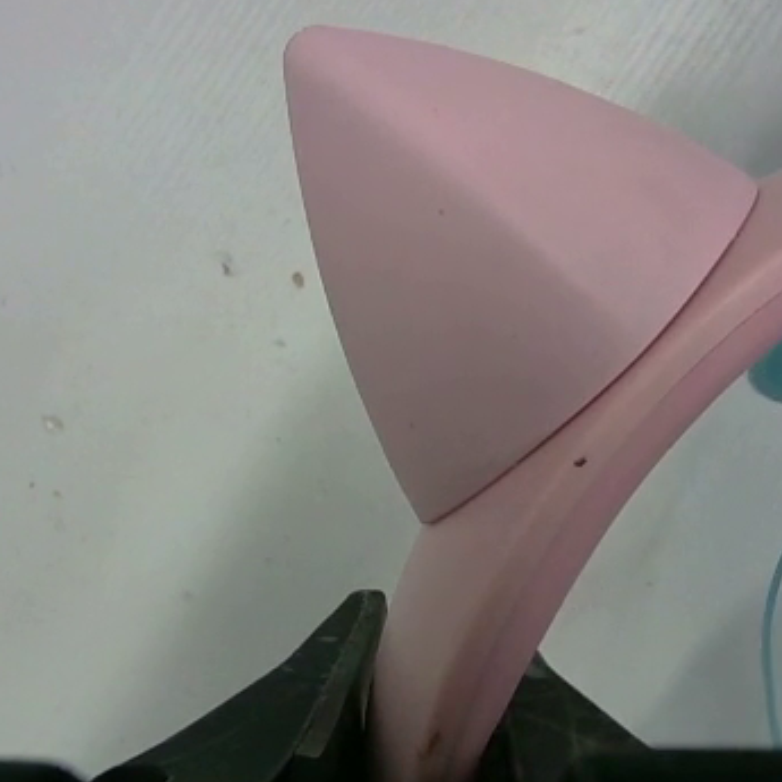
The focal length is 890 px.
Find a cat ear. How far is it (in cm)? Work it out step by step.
Position in the image: (513, 230)
Edges: (307, 33), (613, 379)
Size in pixels = √((613 - 307)² + (379 - 33)²) = 462 px
Physical size ≈ 4.3 cm
Distance = focal length × physical size / size in pixels = 890 × 4.3 / 462 = 8.3 cm
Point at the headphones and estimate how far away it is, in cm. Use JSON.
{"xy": [554, 277], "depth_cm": 7.6}
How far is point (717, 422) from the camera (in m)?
0.341
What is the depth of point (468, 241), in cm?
7.9
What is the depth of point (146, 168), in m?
0.322
